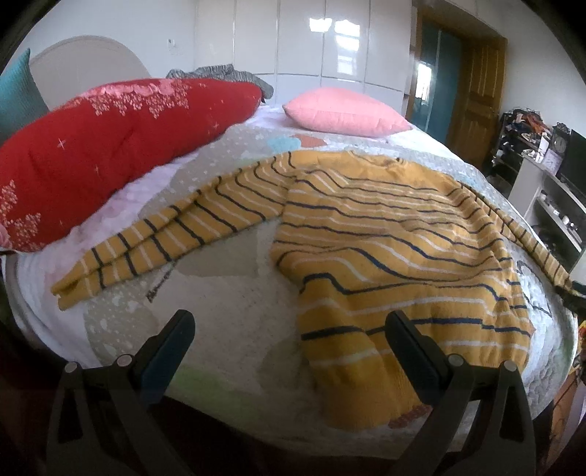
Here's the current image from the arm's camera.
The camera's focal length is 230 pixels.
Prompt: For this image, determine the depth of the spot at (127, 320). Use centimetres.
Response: 15.3

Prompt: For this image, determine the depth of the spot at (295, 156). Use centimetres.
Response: 40.2

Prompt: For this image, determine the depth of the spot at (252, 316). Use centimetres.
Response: 17.0

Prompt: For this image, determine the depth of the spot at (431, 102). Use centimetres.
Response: 213.2

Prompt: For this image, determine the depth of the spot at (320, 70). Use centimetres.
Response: 152.3

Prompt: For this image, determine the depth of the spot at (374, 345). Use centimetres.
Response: 13.6

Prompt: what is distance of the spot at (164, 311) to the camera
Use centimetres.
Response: 16.5

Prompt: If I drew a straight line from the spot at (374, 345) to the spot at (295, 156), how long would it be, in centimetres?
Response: 35.9

